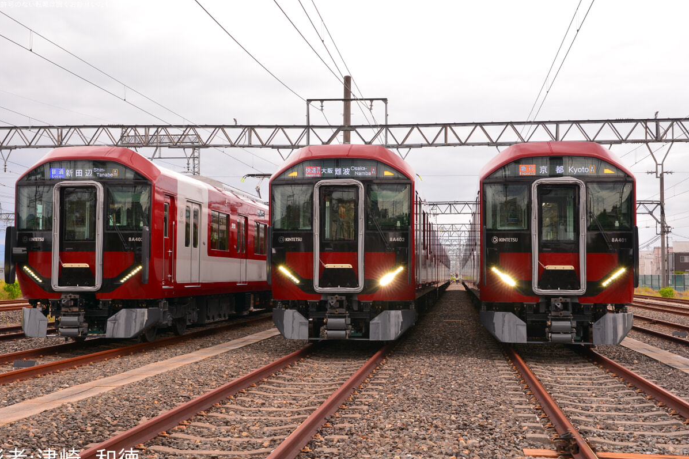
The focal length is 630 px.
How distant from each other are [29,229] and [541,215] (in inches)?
362

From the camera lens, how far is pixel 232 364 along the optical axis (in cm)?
1001

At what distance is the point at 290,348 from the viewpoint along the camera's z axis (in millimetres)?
12174

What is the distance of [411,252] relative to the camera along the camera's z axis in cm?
1125

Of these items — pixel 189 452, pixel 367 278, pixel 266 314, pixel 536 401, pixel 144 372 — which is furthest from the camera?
pixel 266 314

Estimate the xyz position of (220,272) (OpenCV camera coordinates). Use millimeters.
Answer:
(-3084, 1063, 15685)

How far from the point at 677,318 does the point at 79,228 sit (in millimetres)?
19430

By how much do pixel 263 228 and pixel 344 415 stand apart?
1385cm

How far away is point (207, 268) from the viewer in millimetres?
14689

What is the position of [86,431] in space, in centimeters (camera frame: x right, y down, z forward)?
(-236, 185, 573)

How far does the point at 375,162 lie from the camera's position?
1128cm

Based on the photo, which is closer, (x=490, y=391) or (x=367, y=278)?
(x=490, y=391)

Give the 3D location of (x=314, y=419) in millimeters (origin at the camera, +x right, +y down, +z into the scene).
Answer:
(-285, 1787, 5941)

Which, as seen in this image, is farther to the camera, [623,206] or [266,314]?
[266,314]

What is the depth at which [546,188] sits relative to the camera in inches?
425

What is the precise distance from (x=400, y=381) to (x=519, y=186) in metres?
4.20

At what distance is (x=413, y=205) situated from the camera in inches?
453

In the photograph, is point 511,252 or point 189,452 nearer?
point 189,452

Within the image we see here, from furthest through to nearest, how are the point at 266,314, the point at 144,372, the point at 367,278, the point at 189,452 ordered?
the point at 266,314 → the point at 367,278 → the point at 144,372 → the point at 189,452

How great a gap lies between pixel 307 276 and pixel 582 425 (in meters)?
5.84

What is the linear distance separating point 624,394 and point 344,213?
5363 mm

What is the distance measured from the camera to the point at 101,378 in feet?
28.7

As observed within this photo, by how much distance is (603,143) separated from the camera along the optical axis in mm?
23578
